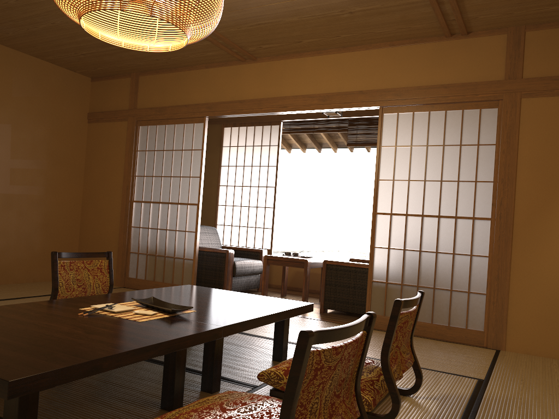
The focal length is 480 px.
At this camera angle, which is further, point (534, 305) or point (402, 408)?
point (534, 305)

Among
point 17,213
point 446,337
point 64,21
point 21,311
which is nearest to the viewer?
point 21,311

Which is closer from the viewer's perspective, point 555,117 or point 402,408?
point 402,408

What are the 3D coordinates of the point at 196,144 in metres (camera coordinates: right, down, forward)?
(-1.53, -1.37, 8.88)

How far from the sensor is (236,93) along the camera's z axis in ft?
16.3

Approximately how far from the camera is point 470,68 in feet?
12.8

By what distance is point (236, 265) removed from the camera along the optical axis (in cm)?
546

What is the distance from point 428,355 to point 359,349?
196 cm

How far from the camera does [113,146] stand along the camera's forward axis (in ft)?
18.9

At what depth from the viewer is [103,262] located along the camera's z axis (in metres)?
3.62

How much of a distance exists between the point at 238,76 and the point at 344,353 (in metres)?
4.01

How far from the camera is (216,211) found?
7072 millimetres

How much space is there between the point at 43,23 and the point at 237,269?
10.1ft

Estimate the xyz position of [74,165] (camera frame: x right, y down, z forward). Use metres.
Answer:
(-2.48, -0.66, 5.86)

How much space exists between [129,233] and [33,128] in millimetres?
1555

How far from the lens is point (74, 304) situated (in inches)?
96.0

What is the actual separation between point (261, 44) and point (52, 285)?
276 centimetres

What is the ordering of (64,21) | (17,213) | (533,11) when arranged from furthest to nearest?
1. (17,213)
2. (64,21)
3. (533,11)

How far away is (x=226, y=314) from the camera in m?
2.46

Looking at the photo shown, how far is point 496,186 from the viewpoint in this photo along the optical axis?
3.78 metres

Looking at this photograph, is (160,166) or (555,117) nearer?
(555,117)

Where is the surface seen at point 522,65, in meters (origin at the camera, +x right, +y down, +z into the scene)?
(1.87, -1.18, 3.71)

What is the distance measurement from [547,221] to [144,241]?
6.84m
